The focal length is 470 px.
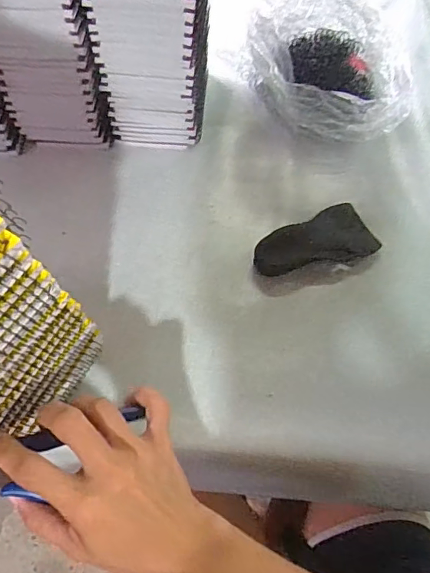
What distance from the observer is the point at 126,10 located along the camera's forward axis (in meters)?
0.38

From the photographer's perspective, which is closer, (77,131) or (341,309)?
(341,309)

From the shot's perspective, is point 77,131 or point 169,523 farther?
point 77,131

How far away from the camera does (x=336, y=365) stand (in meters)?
0.39

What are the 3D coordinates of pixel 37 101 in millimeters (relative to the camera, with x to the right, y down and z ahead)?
(-173, -180, 455)

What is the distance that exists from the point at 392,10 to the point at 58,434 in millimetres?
632

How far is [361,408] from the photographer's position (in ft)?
1.21

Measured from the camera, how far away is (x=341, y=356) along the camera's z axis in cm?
39.2

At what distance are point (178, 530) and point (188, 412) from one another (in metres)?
0.11

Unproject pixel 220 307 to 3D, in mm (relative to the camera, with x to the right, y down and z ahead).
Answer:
(5, 19, 414)

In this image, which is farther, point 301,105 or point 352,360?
point 301,105

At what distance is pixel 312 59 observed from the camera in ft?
1.61

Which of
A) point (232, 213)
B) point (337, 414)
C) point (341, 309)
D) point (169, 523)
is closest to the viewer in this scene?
point (169, 523)

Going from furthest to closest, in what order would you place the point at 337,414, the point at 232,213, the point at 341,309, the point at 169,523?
the point at 232,213 → the point at 341,309 → the point at 337,414 → the point at 169,523

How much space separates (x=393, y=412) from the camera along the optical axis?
36.7 cm

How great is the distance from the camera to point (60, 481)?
0.25m

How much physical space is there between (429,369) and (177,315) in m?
0.21

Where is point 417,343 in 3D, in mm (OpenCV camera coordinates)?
(173, 48, 399)

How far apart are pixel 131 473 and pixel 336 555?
32.0 cm

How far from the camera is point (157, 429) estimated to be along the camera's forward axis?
0.976ft

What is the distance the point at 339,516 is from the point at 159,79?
47.2 cm

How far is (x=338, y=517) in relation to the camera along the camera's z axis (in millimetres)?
486

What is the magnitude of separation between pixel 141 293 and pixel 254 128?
0.779 feet
